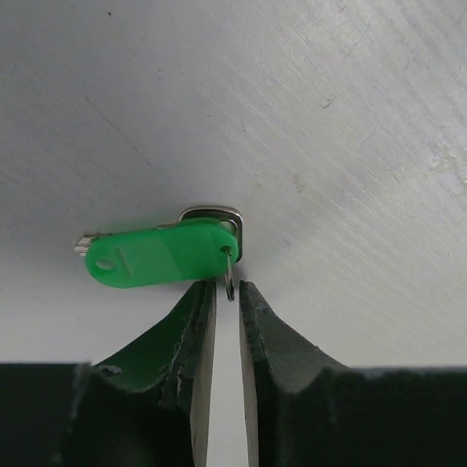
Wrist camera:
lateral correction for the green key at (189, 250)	Left.
